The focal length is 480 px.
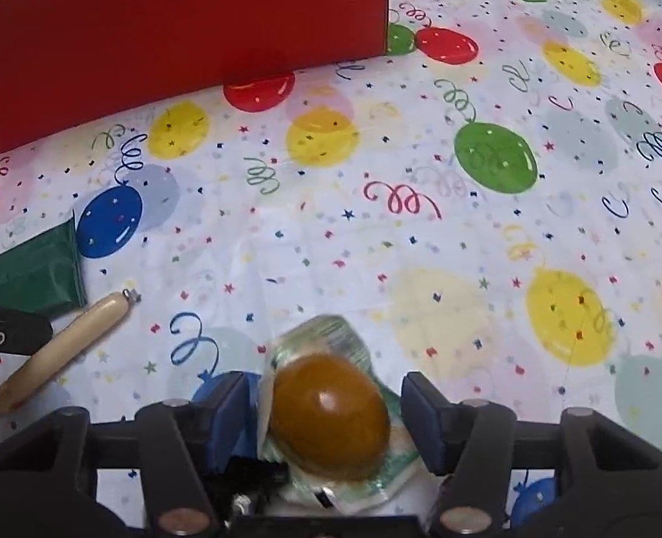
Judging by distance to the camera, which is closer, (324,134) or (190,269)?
(190,269)

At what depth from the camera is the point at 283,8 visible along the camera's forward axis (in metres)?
0.235

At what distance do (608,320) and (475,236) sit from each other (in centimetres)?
7.2

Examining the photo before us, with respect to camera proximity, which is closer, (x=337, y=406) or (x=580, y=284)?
(x=337, y=406)

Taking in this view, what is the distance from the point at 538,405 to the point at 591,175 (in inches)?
5.19

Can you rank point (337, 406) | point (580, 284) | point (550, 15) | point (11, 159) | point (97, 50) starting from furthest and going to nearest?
point (550, 15), point (11, 159), point (97, 50), point (580, 284), point (337, 406)

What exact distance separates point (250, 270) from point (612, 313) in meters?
0.162

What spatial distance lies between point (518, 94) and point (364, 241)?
0.473 feet

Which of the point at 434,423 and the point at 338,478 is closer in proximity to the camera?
the point at 434,423

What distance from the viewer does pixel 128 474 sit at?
160 mm

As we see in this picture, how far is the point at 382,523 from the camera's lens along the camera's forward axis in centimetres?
5.7

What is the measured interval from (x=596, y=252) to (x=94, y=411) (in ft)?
0.767

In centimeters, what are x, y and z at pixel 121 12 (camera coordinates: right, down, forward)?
(-10.9, -13.4, 20.7)

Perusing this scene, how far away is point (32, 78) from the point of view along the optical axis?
222mm

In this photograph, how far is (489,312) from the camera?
19.0cm

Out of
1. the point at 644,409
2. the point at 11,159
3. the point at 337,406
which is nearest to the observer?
the point at 337,406

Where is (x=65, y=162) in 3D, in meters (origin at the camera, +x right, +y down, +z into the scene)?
(-0.158, -0.064, 0.249)

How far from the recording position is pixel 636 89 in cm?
26.8

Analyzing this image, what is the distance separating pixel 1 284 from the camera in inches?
7.75

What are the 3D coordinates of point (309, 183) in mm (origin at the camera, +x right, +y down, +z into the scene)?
(-10, -41, 228)

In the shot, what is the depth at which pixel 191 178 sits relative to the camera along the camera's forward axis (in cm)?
23.6

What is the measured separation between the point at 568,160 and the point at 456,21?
0.145 metres

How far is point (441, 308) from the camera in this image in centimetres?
19.2
